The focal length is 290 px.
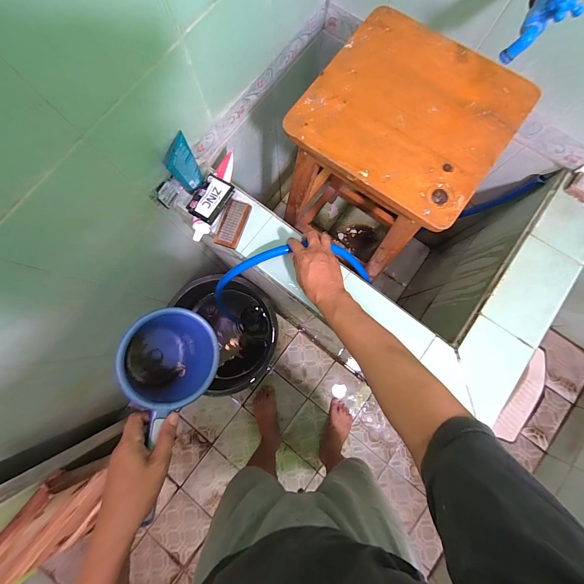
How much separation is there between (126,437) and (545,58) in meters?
0.90

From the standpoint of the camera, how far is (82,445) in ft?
3.00

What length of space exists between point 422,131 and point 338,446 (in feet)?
3.69

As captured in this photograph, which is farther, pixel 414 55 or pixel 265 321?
pixel 265 321

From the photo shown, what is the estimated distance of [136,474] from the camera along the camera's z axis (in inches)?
13.89

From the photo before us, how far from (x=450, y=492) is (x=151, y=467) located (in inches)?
12.79

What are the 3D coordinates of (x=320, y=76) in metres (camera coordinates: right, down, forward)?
(0.045, -0.349, 0.453)

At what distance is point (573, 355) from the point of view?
1.18 metres

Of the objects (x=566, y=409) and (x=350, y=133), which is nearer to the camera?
(x=350, y=133)

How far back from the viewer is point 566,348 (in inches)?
46.41

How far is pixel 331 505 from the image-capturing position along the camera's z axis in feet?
2.08

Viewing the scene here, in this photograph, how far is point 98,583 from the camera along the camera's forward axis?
1.028 ft

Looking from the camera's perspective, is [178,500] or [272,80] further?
[178,500]

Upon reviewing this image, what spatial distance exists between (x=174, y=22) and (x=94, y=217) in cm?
31.8

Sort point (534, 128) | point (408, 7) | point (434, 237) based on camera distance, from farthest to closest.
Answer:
point (434, 237) > point (534, 128) > point (408, 7)

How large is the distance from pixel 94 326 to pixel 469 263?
95.6cm

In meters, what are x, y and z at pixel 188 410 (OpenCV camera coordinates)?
(-0.465, 0.515, 1.321)

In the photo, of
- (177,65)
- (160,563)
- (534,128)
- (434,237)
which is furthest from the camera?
(160,563)

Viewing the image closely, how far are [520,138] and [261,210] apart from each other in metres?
0.59

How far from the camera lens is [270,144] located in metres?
0.84

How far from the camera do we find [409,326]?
0.59 meters

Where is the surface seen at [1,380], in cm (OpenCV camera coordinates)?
(-56.4, 16.9, 55.5)

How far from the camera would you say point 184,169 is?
1.746ft
